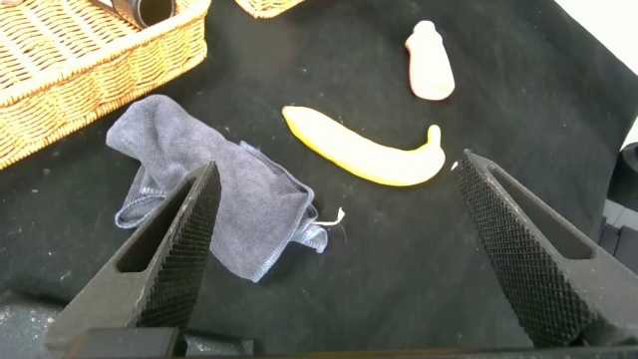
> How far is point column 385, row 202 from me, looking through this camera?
Approximately 33.2 centimetres.
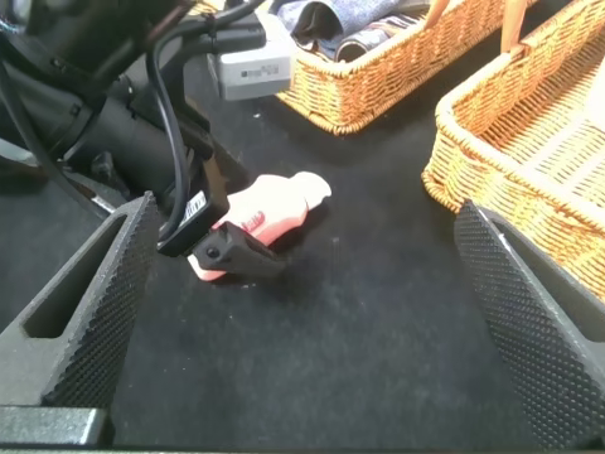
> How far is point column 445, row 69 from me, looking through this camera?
Approximately 39.8 centimetres.
